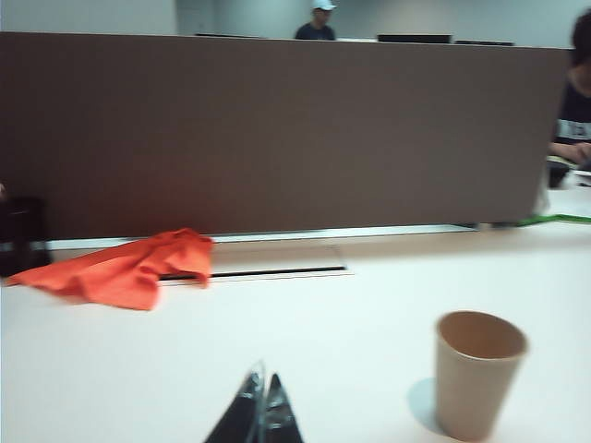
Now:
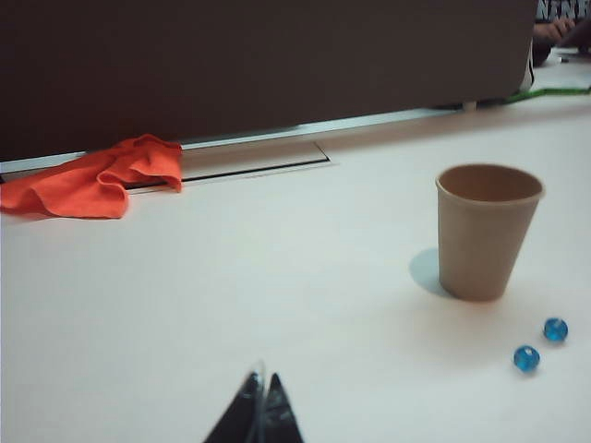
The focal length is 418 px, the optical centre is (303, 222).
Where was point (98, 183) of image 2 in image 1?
[135, 273]
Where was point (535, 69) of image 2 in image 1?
[550, 191]
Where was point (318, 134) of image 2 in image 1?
[340, 238]
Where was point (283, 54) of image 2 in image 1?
[314, 170]
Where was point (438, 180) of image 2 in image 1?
[436, 325]
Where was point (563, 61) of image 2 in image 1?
[580, 185]
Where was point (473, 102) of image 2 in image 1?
[486, 223]
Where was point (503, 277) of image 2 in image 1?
[492, 423]
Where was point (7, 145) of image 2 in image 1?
[62, 227]
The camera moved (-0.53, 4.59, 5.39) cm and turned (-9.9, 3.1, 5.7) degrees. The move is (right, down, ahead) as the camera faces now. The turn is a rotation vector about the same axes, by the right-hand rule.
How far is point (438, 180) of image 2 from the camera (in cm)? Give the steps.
Same point in image 1: (436, 325)
Lens distortion: small
Corrected for the turn = (436, 325) rotated by (9.9, -3.1, -5.7) degrees = (414, 238)
Disparity in y = 238 - 180 = 58 px
Pixels from centre = 238 - 222 = 16 px
Depth = (focal length * move down - pixels from centre * move ahead) / disparity = (418 * 4.59 - 16 * 5.39) / 58 = (1918.62 - 86.24) / 58 = 1832.38 / 58 = 31.6 cm
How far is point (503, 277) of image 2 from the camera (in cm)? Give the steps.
Same point in image 1: (492, 423)
Lens distortion: small
Corrected for the turn = (492, 423) rotated by (9.9, -3.1, -5.7) degrees = (469, 320)
Disparity in y = 320 - 277 = 43 px
Pixels from centre = 320 - 222 = 98 px
Depth = (focal length * move down - pixels from centre * move ahead) / disparity = (418 * 4.59 - 98 * 5.39) / 43 = (1918.62 - 528.22) / 43 = 1390.4 / 43 = 32.3 cm
